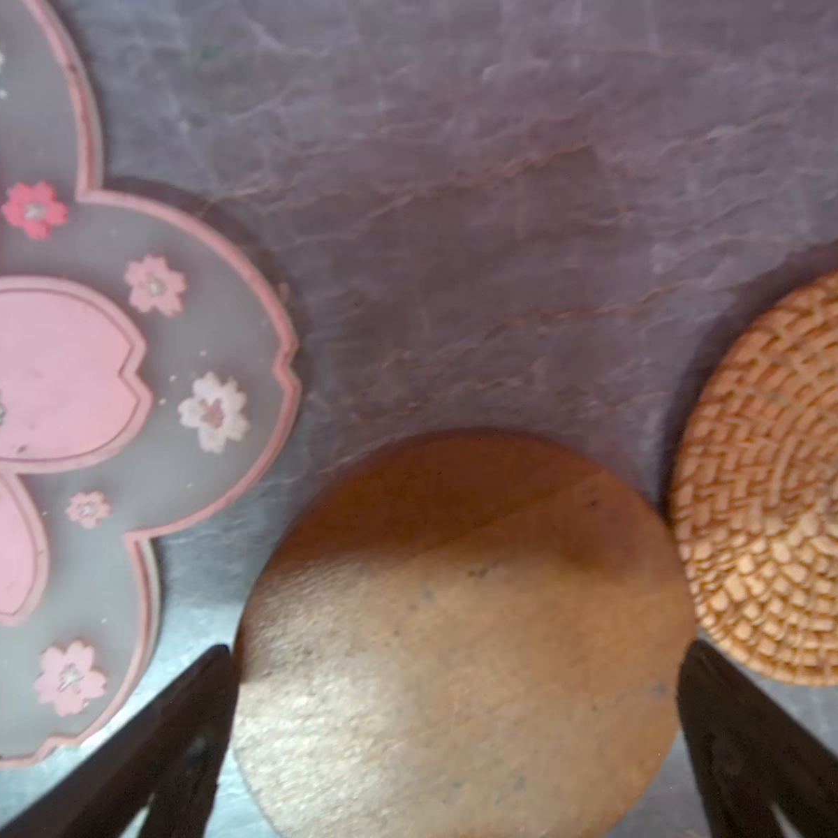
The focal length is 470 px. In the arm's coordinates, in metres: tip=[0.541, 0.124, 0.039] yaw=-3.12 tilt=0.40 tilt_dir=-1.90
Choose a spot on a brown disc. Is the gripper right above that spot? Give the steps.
Brown disc: at (464, 552)
Where the gripper would land: (446, 646)
Gap right in the picture: about 0.004 m
Gap up in the picture: about 0.021 m
Picture right, in the arm's axes = (cos(yaw), sin(yaw)) = (cos(-3.12), sin(-3.12)) = (-1.000, -0.022)
Picture up, in the arm's axes = (-sin(yaw), cos(yaw)) = (0.022, -1.000)
Move = gap right * picture right + gap up * picture up = 0.004 * (-1.000, -0.022) + 0.021 * (0.022, -1.000) = (-0.004, -0.021) m
Goal = tip + move = (0.541, 0.124) + (-0.004, -0.021) = (0.537, 0.103) m
Distance to move = sqrt((-0.004)^2 + (-0.021)^2) = 0.021 m
Lined up (within 0.02 m)? 0.021 >= 0.02, so no
